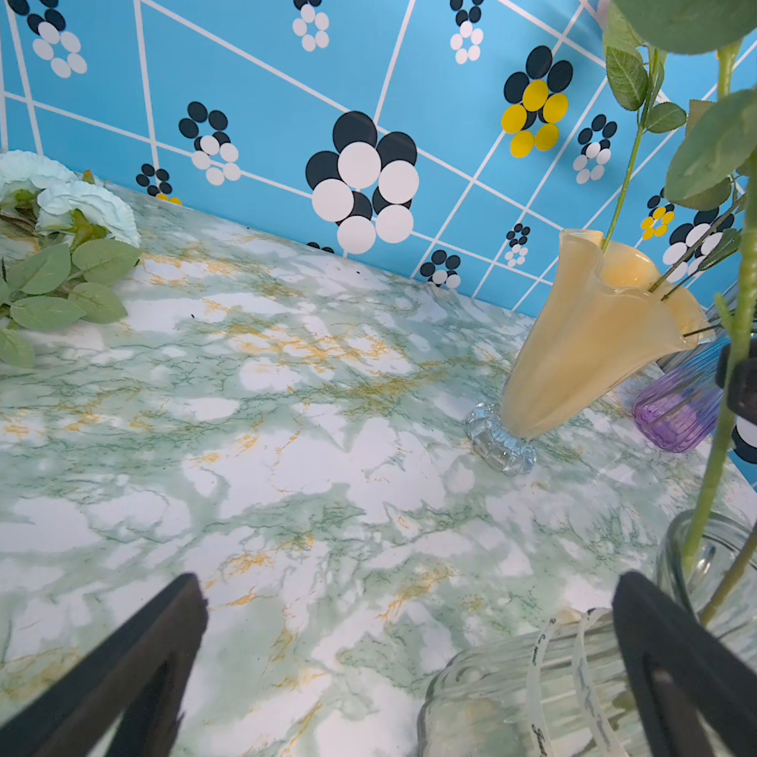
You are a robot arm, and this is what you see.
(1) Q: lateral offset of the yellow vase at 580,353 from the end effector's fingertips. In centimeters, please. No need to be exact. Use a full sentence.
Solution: The arm's lateral step to align the jaws with the yellow vase at 580,353 is 15 centimeters right.
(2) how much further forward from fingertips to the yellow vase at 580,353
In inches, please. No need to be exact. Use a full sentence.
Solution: In the gripper's forward direction, the gap from the tips to the yellow vase at 580,353 measures 10 inches.
